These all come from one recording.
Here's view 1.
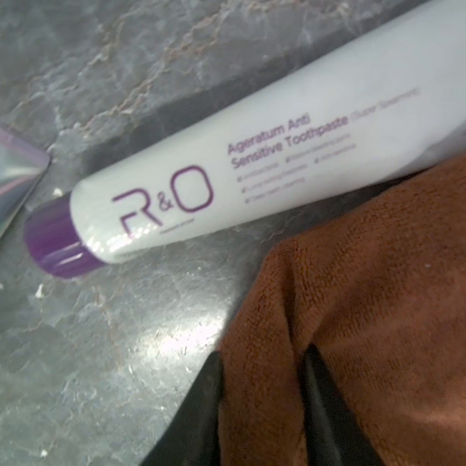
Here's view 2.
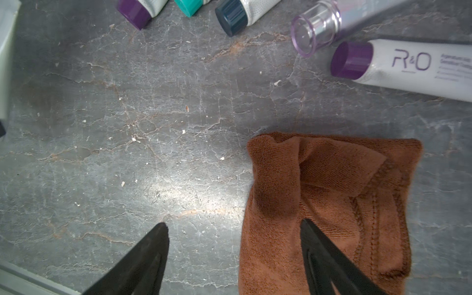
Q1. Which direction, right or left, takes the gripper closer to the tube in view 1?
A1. Right.

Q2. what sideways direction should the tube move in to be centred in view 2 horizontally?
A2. Left.

